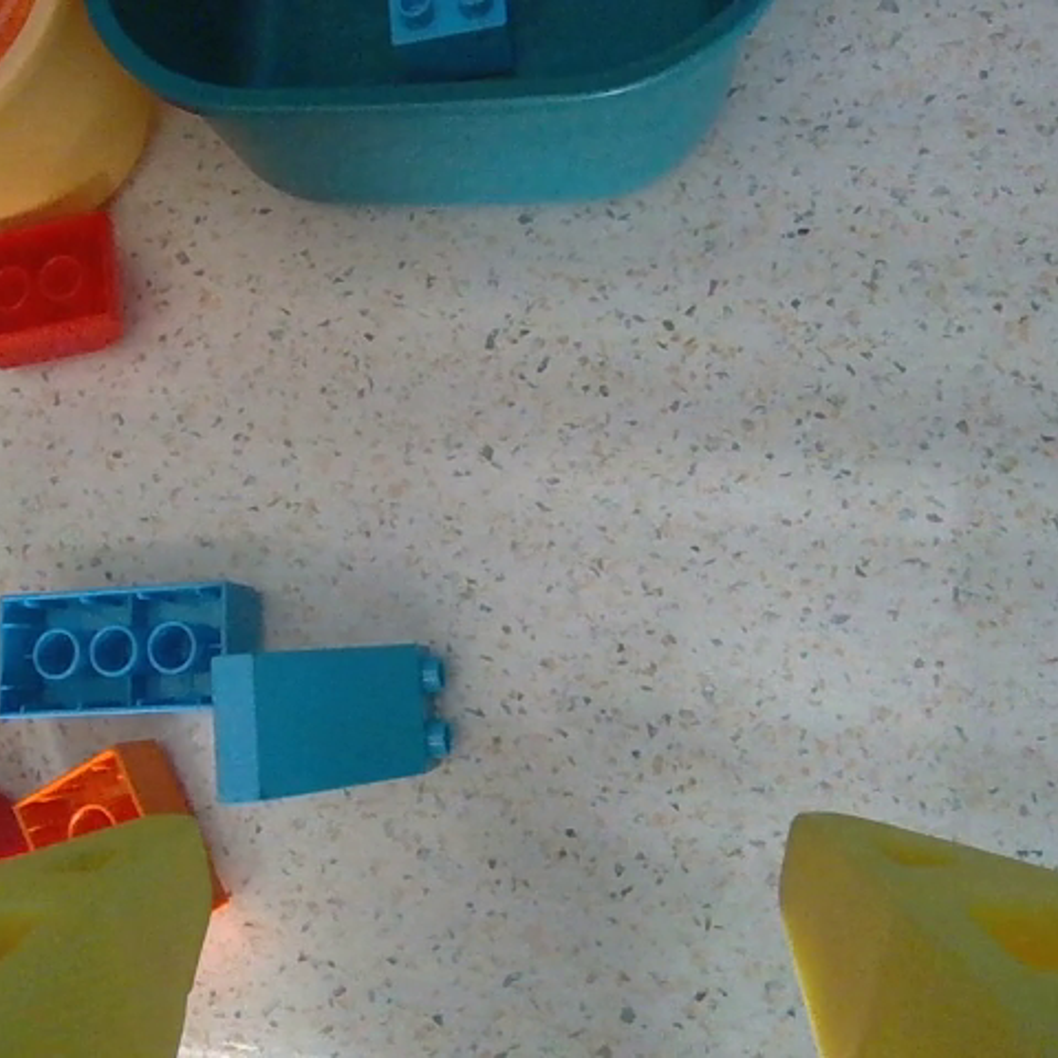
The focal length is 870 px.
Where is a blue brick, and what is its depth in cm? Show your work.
Location: (106, 651)
Endpoints: (126, 589), (133, 713)
Apparent size = sqrt((133 - 126)^2 + (713 - 589)^2) = 124 px
Physical size: about 3.2 cm
Depth = focal length * physical size / apparent size = 870 * 3.2 / 124 = 22.5 cm
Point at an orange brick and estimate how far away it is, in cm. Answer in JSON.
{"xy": [126, 783], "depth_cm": 21.1}
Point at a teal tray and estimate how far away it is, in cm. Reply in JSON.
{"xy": [620, 82], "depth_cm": 17.1}
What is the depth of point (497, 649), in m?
0.225
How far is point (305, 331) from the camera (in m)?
0.247
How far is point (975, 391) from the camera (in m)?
0.215
